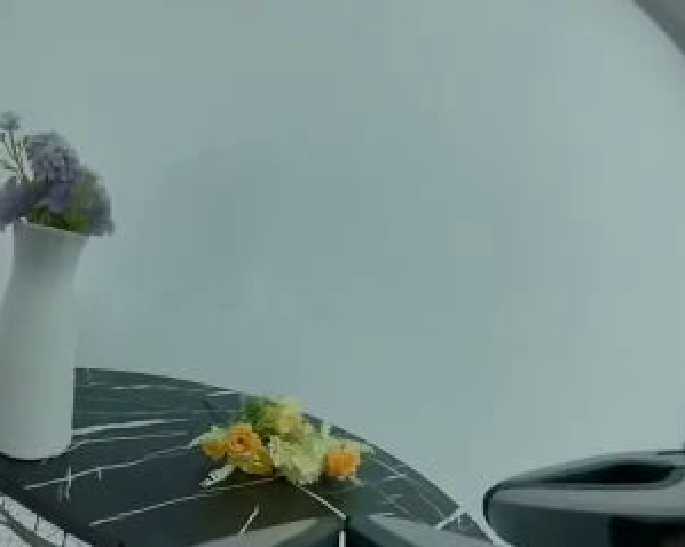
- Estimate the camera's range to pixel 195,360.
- Roughly 26.4 in
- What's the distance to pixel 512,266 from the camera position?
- Roughly 32.6 in
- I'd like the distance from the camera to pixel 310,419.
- Roughly 25.8 in
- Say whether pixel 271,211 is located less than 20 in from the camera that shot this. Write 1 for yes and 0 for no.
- 0
